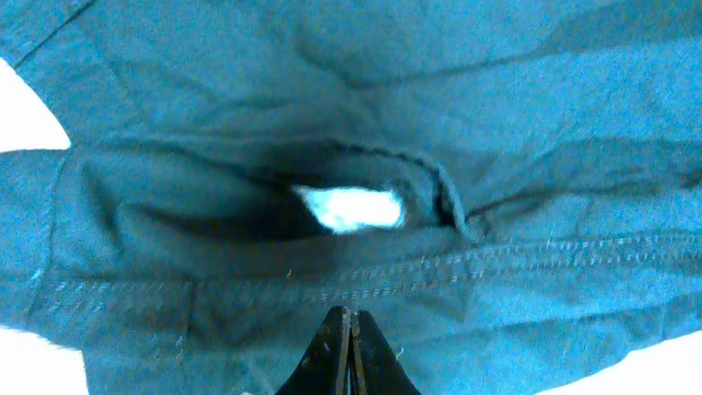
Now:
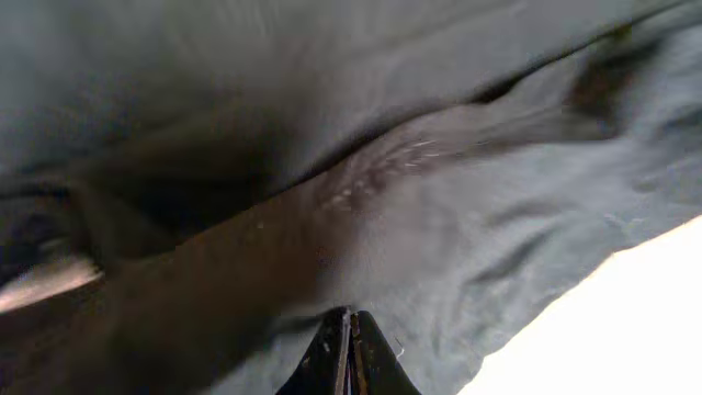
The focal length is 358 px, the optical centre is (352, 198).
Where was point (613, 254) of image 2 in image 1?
out of view
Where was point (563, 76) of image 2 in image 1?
out of view
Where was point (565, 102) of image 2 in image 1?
out of view
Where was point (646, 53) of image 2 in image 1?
out of view
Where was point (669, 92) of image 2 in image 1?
out of view
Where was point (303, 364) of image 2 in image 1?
on the gripper
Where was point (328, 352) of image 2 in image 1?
on the gripper
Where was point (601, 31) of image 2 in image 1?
out of view
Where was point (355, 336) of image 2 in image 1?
on the gripper
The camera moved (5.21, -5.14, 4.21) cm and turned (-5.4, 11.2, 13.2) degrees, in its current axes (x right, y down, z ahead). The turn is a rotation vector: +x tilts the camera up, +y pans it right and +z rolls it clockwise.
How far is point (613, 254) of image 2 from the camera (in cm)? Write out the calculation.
Match in image 1: out of view, so can't triangulate
Depth ≈ 21.0 cm
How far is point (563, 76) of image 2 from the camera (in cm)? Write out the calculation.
Match in image 1: out of view, so can't triangulate
Depth ≈ 17.1 cm
